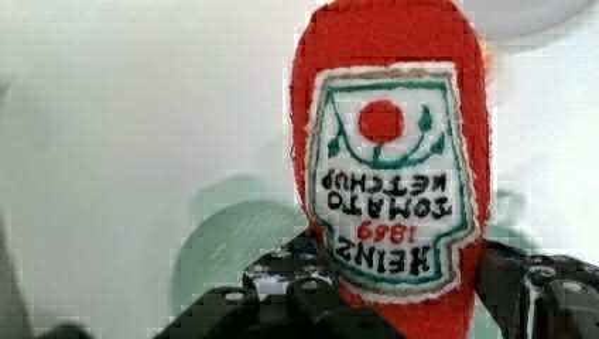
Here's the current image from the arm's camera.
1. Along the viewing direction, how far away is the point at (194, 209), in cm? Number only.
40.9
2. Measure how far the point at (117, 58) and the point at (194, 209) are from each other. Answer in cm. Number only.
15.6
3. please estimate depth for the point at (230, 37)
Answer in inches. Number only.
16.4
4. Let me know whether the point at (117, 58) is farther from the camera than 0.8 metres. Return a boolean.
false
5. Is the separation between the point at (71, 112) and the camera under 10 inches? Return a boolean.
false
